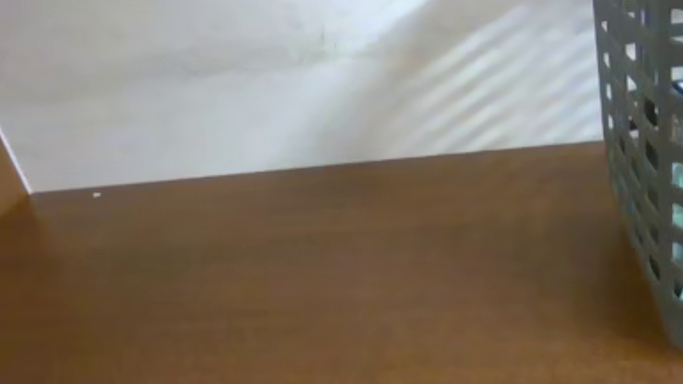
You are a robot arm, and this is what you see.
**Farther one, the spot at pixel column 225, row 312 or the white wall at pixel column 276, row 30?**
white wall at pixel column 276, row 30

